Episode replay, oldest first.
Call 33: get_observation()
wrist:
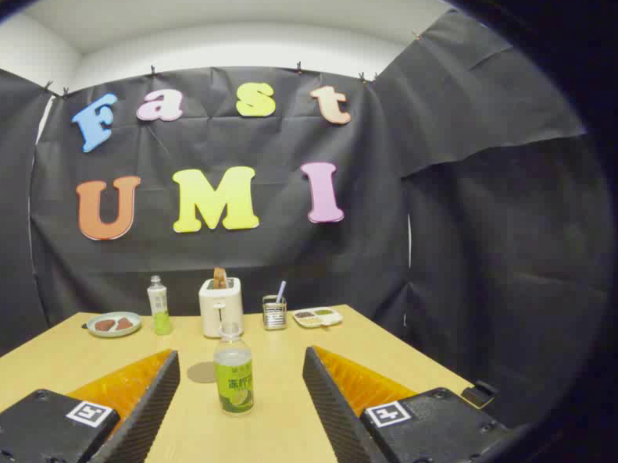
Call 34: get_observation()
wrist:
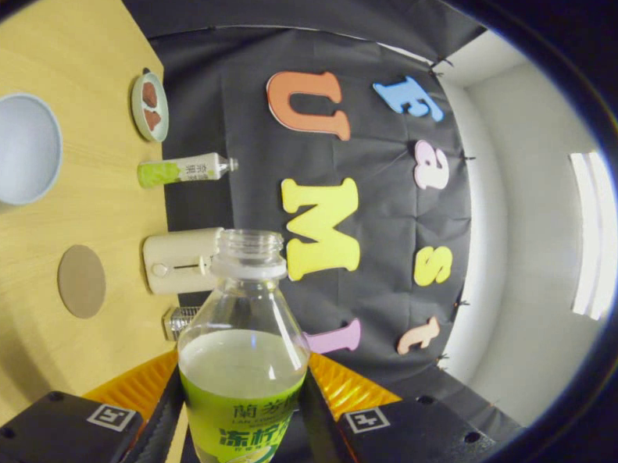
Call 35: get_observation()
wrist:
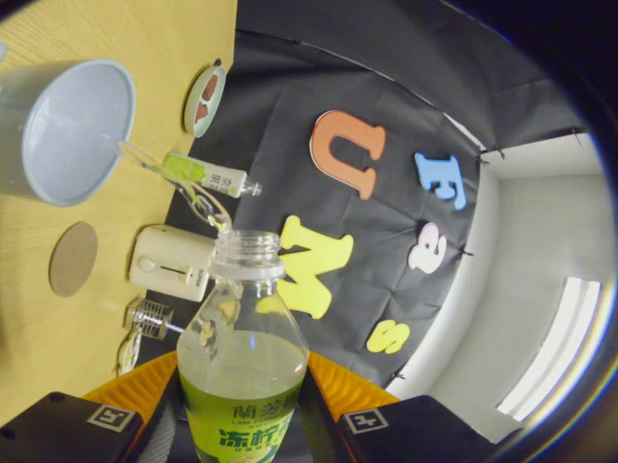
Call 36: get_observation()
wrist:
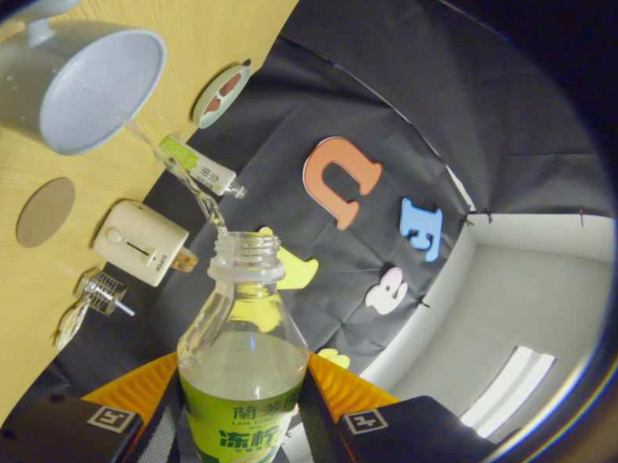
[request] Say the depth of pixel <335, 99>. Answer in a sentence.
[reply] The depth is 0.805m.
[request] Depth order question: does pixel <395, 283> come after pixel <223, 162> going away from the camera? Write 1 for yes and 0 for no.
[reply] 1
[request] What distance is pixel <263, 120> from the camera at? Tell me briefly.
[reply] Looks like 0.721m.
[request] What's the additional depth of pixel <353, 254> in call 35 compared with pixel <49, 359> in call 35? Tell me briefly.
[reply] Looks like 0.783m.
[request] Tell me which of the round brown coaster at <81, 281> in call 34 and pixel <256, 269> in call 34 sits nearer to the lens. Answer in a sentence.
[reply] Pixel <256, 269> in call 34 is nearer the lens.
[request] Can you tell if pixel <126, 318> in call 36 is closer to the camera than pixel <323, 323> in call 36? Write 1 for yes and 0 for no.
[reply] 1
